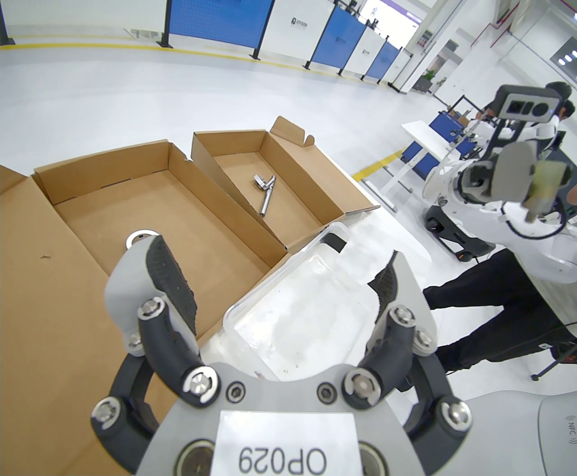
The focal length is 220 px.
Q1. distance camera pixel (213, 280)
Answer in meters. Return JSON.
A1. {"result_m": 0.35}

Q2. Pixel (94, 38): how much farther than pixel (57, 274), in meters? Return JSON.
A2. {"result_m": 1.41}

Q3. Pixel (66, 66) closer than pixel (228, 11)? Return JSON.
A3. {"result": true}

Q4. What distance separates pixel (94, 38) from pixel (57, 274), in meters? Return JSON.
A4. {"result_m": 2.64}

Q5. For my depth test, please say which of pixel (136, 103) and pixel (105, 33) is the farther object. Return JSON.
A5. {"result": "pixel (105, 33)"}

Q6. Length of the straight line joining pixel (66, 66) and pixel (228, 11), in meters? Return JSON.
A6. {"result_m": 2.01}

